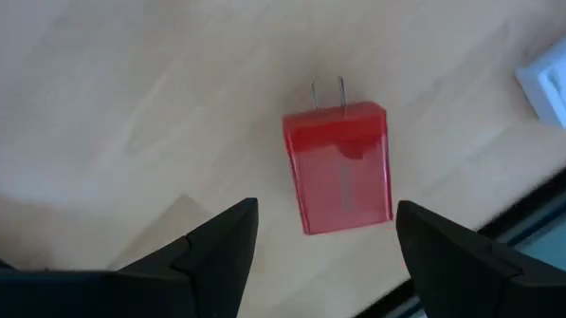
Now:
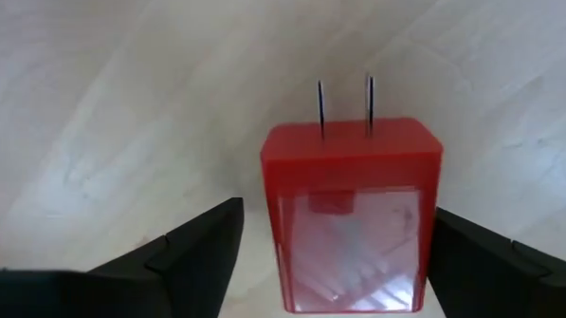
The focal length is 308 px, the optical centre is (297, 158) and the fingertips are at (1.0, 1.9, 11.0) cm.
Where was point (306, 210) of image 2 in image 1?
[311, 160]
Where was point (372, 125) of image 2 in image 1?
[345, 108]
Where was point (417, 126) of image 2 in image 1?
[371, 107]
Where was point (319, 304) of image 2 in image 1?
[326, 224]
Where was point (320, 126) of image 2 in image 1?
[313, 109]
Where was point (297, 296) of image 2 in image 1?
[311, 221]
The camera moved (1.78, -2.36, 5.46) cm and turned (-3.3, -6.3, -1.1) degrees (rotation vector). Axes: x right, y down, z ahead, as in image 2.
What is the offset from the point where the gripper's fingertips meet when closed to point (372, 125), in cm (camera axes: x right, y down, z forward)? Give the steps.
Same point in image 1: (345, 108)
Lens distortion: small
Corrected for the turn = (345, 108) rotated by (3.3, 6.3, 1.1) degrees = (382, 89)
Shift in y = 89 - 125 = -36 px
Pixels from centre = 89 - 158 = -69 px
Depth = (focal length * move down - pixels from centre * move ahead) / shift = (308 * (-2.36) - (-69) * 5.46) / (-36) = (-726.88 - (-376.74)) / (-36) = -350.14 / (-36) = 9.7 cm
Right of the camera = (x - centre x) * depth / focal length = (372 - 297) * 9.7 / 308 = 2.4 cm
Down from the camera = (y - centre y) * depth / focal length = (125 - 158) * 9.7 / 308 = -1.0 cm
From the fingertips = (right, down, depth) - fingertips = (2.4, -1.0, 9.7) - (1.0, 1.9, 11.0) = (1.4, -2.9, -1.3) cm
Between the fingers? no
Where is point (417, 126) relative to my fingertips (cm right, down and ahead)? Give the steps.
Same point in image 1: (371, 107)
Lens distortion: small
Corrected for the turn = (371, 107) rotated by (3.3, 6.3, 1.1) degrees = (410, 88)
Shift in y = 88 - 126 = -38 px
Pixels from centre = 88 - 158 = -70 px
Depth = (focal length * move down - pixels from centre * move ahead) / shift = (308 * (-2.36) - (-70) * 5.46) / (-38) = (-726.88 - (-382.2)) / (-38) = -344.68 / (-38) = 9.1 cm
Right of the camera = (x - centre x) * depth / focal length = (417 - 297) * 9.1 / 308 = 3.5 cm
Down from the camera = (y - centre y) * depth / focal length = (126 - 158) * 9.1 / 308 = -0.9 cm
From the fingertips = (right, down, depth) - fingertips = (3.5, -0.9, 9.1) - (1.0, 1.9, 11.0) = (2.5, -2.8, -1.9) cm
Between the fingers? no
